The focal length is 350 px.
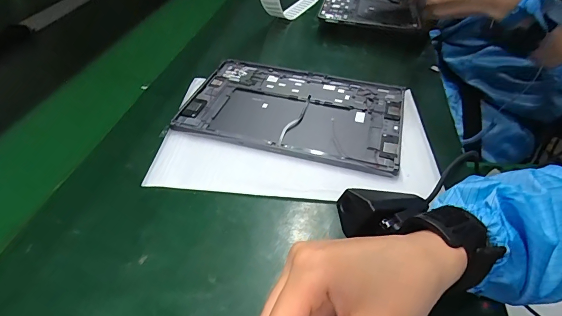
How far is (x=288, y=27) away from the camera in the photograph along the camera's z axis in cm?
61.2

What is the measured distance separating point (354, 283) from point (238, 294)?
0.126 metres

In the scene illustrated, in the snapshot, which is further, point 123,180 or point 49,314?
point 123,180

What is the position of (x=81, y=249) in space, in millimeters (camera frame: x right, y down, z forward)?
(-163, 75, 290)

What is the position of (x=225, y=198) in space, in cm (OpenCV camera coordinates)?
(-5.2, 3.8, 33.1)

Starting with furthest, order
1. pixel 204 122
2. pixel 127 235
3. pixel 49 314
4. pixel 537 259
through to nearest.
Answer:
1. pixel 204 122
2. pixel 127 235
3. pixel 49 314
4. pixel 537 259

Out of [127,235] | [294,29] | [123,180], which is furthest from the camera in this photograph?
[294,29]

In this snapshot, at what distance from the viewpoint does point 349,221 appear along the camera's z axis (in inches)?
10.02

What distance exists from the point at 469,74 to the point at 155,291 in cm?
60.3

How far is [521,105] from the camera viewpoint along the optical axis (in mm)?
616

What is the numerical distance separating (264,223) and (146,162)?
14.5 centimetres

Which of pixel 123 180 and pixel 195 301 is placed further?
pixel 123 180

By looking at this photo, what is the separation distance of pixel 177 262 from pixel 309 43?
1.468 ft

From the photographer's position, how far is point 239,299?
0.265 m

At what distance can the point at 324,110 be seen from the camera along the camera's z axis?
0.439m

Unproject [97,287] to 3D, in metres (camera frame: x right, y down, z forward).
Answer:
(-0.140, 0.099, 0.269)

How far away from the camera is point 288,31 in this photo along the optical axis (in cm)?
61.6

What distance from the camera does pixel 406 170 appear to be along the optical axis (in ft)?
1.173

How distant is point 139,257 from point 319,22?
1.504ft

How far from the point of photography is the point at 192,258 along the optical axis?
286 mm

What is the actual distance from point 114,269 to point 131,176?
0.324 ft

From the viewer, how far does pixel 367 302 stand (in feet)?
0.557

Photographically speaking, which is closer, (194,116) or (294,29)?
(194,116)
